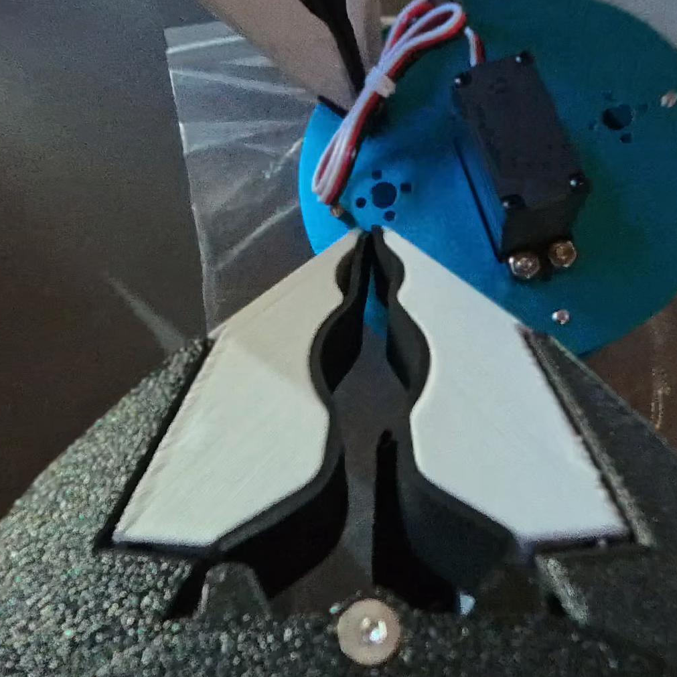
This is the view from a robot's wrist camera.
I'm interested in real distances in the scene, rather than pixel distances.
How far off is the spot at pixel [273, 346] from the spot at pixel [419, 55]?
10.0 centimetres
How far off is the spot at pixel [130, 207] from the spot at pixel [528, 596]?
18.1 centimetres
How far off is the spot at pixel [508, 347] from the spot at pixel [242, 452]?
4.7 centimetres
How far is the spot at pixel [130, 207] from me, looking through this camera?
19.5 centimetres
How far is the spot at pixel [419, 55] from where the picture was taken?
14.3 centimetres
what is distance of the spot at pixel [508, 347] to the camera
9.1 centimetres
